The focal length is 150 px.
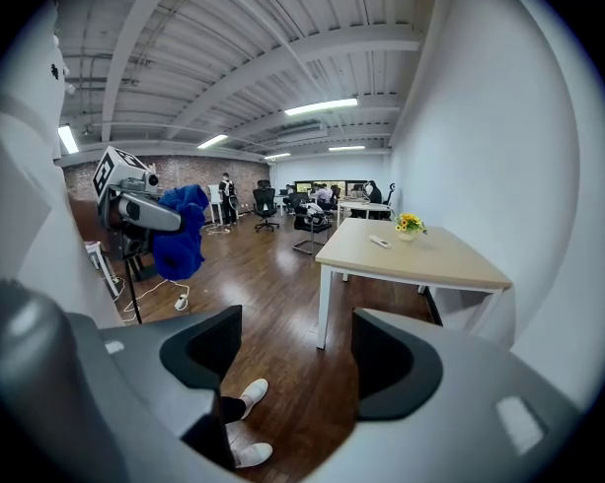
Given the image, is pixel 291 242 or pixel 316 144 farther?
pixel 316 144

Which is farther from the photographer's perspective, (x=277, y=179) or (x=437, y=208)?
(x=277, y=179)

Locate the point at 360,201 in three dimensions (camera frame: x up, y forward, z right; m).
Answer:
(0.857, 3.034, 1.255)

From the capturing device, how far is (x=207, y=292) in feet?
4.641

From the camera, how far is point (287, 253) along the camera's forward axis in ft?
7.462

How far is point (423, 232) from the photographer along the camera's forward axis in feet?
2.485

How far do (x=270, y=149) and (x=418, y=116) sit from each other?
501.3 cm

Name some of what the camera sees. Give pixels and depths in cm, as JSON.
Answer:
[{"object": "table", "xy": [418, 265], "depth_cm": 54.3}, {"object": "remote", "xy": [379, 241], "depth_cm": 78.0}]

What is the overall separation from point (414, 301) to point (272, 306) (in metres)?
1.338

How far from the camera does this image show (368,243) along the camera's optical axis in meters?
0.791

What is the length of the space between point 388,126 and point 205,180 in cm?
532.6

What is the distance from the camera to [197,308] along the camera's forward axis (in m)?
1.193

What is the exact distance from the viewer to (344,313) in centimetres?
115.8

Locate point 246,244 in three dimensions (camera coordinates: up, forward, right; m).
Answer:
(-0.066, 2.619, -1.024)

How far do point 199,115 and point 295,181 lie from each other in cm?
393.5

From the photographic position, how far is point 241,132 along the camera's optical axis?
120.13 inches

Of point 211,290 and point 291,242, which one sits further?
point 291,242

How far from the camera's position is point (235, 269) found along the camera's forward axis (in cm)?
185.2
